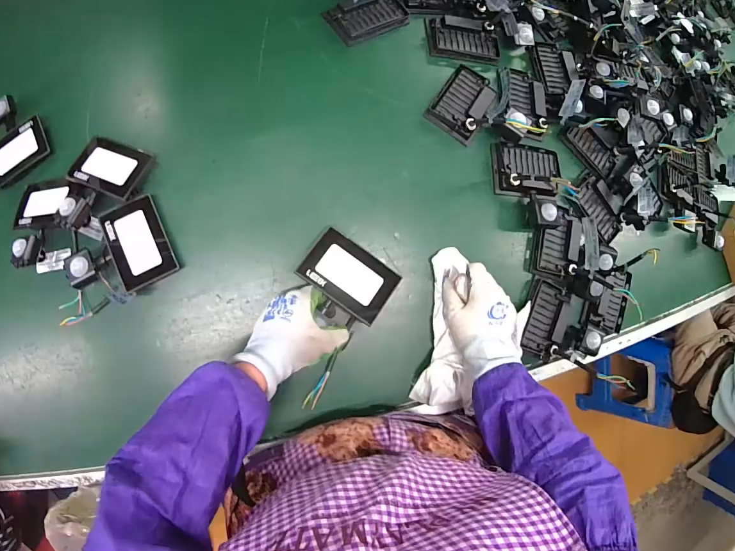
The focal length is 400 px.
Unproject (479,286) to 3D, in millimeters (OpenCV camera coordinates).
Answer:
(136, 11, 467)

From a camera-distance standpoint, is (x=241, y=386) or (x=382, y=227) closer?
(x=241, y=386)

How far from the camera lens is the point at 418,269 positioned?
1.640 ft

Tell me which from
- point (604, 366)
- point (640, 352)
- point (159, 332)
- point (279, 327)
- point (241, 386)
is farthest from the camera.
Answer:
point (604, 366)

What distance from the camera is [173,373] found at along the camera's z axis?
451 millimetres

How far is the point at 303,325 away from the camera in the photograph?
387 mm

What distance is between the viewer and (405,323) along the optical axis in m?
0.497

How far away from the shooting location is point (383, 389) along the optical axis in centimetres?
49.4

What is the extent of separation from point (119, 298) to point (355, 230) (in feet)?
1.002

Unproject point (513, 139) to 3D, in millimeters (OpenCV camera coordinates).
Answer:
(208, -198, 517)

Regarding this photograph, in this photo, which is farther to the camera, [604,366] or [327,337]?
[604,366]

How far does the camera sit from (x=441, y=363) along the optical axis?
479mm

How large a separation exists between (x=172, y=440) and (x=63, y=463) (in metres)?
0.364

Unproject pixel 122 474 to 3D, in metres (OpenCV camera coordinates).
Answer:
(-0.188, 0.148, 0.232)

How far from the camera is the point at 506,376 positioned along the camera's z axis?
41.2 centimetres

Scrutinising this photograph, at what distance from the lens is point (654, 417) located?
983 mm

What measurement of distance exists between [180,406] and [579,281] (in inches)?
20.31

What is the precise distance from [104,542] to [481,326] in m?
0.428

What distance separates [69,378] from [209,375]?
29.0 centimetres

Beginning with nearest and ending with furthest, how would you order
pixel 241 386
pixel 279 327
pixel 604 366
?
pixel 241 386, pixel 279 327, pixel 604 366

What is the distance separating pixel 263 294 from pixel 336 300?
0.312 ft

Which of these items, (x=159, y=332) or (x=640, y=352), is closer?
(x=159, y=332)

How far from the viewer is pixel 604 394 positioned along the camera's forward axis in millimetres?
1227
